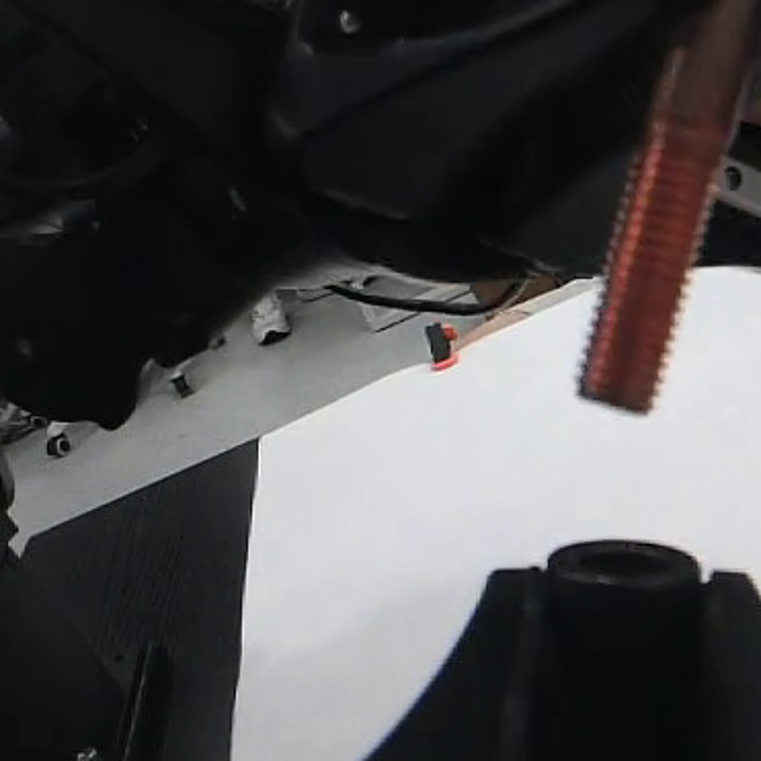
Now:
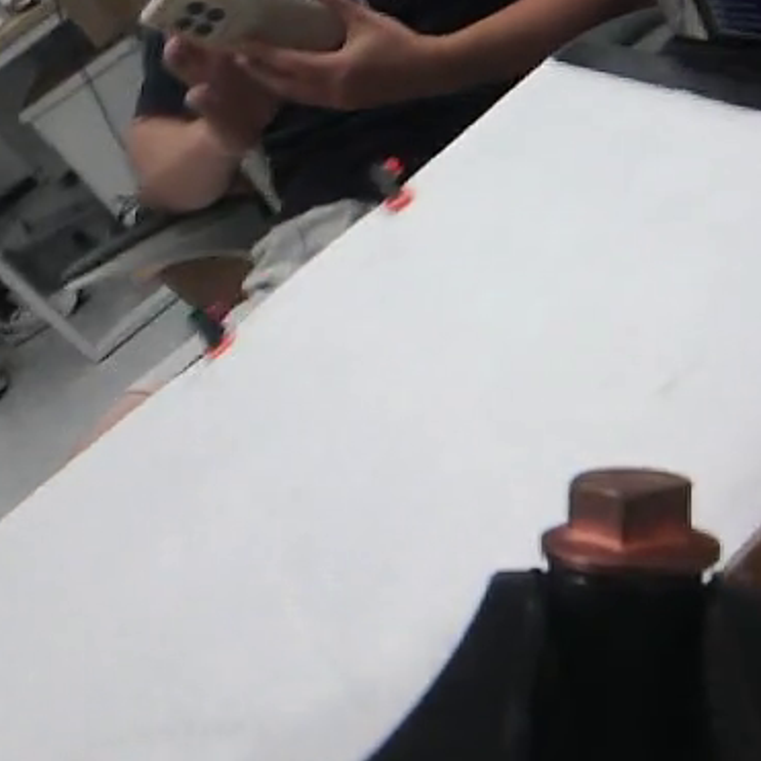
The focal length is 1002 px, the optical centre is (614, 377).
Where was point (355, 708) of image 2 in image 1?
out of view
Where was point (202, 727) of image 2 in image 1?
[749, 462]
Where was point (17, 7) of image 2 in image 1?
hidden
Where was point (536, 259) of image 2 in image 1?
out of view
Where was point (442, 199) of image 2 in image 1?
out of view
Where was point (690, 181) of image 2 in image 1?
out of view
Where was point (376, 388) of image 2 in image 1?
out of view
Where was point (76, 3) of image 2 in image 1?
hidden
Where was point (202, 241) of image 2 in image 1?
hidden
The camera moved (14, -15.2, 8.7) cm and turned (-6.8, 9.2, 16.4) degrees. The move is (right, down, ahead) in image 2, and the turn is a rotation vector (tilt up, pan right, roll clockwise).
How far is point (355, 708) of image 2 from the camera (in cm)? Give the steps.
Same point in image 1: out of view, so can't triangulate
Depth by eye ≈ 34.1 cm
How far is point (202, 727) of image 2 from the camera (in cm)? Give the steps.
Same point in image 1: (749, 462)
Lens distortion: small
Corrected for the turn = (749, 462) rotated by (6.8, -9.2, -16.4) degrees = (591, 326)
Shift in y = 326 − 727 = -401 px
Pixels from centre = 326 − 377 = -51 px
Depth = (focal length × move down − pixels from centre × move ahead) / shift = (1002 × (-15.2) − (-51) × 8.7) / (-401) = (-15230.4 − (-443.7)) / (-401) = -14786.7 / (-401) = 36.9 cm
